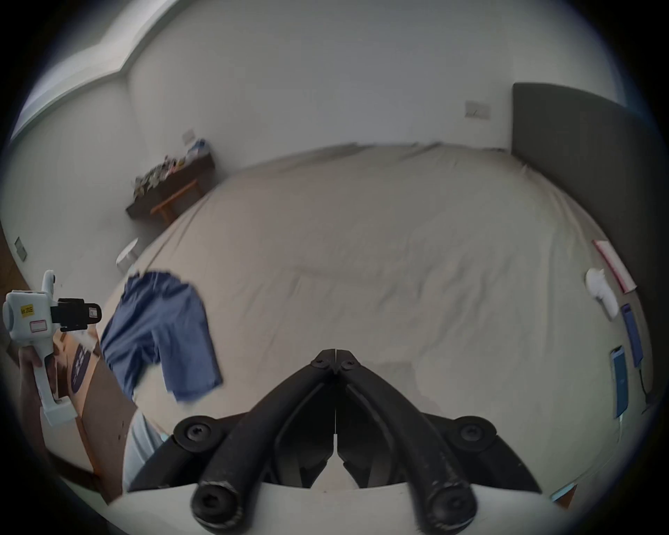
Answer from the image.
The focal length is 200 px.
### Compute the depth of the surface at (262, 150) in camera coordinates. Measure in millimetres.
1316 mm.

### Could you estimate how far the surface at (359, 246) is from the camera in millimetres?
385 mm.

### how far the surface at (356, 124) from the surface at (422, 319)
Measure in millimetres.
1256 mm.

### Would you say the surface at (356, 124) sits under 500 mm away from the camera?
No.

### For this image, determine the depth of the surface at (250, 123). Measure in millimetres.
1154 mm.

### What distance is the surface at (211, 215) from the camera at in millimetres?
723 mm.

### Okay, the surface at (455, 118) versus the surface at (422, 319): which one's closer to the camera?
The surface at (422, 319).

